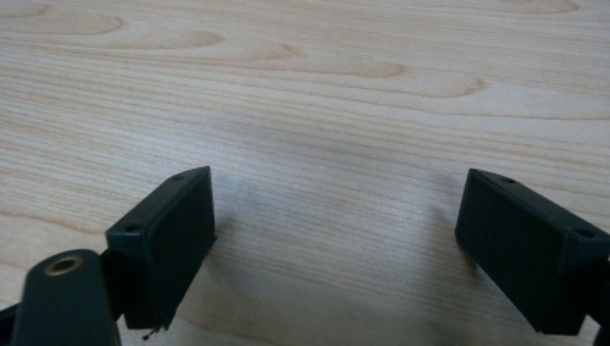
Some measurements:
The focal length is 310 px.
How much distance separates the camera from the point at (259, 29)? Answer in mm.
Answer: Around 147 mm
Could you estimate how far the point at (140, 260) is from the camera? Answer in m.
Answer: Around 0.060 m
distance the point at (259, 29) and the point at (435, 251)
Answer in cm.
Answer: Around 12.2 cm
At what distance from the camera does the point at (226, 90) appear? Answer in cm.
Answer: Around 13.0 cm
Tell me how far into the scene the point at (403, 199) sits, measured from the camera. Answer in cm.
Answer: Around 10.7 cm
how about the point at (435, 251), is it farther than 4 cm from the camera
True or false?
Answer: True
